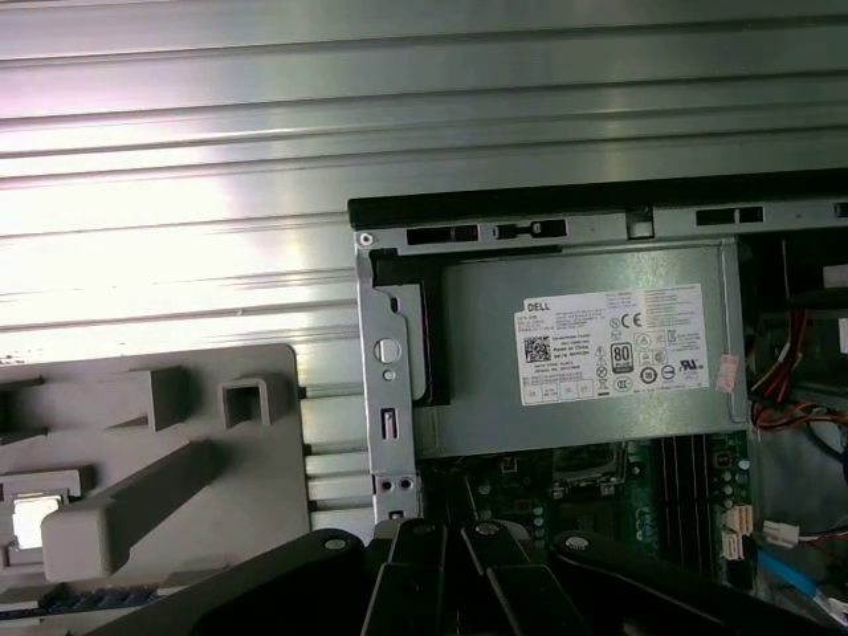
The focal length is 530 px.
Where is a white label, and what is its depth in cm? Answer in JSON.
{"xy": [612, 342], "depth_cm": 21.1}
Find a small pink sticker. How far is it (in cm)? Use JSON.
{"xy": [728, 378], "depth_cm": 21.3}
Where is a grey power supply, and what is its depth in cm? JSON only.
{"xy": [477, 384], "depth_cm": 20.9}
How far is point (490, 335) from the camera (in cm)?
20.9
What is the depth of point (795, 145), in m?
0.369
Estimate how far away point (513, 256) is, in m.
0.208
